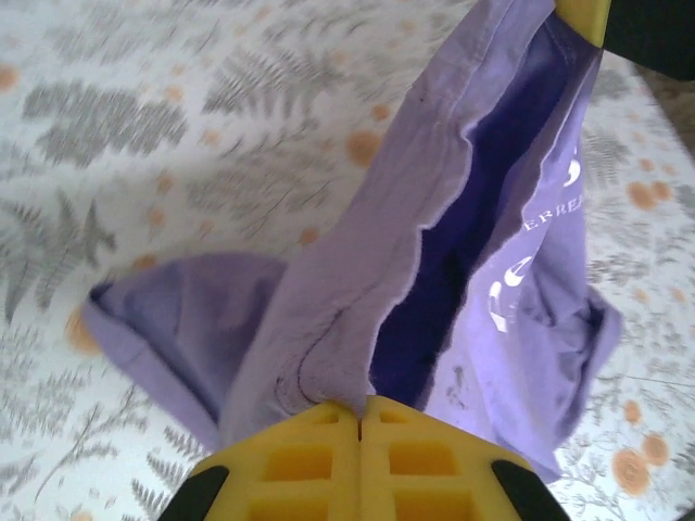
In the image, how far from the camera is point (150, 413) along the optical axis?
0.996ft

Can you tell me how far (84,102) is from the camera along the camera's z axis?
0.372 m

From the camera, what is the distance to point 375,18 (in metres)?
0.513

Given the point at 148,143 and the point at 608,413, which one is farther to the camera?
the point at 608,413

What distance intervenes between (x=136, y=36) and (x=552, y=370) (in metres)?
0.494

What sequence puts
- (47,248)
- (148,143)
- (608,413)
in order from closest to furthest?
(47,248) < (148,143) < (608,413)

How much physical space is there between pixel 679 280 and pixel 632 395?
17.2 centimetres

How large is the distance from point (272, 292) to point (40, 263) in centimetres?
17.8

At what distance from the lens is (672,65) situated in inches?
6.07

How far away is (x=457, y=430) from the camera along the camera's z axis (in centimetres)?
7.4

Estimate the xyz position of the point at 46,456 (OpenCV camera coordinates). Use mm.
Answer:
(-203, 130, 278)

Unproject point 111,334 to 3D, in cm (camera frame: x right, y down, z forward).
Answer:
(-17.1, 5.2, 29.8)

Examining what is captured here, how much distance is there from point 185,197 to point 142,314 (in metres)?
0.116

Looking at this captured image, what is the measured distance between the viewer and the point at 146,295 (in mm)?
299

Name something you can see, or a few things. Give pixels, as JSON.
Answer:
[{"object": "shirt", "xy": [510, 217]}]

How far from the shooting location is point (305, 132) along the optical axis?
426 millimetres

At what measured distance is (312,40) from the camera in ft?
1.548

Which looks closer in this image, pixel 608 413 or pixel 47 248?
pixel 47 248
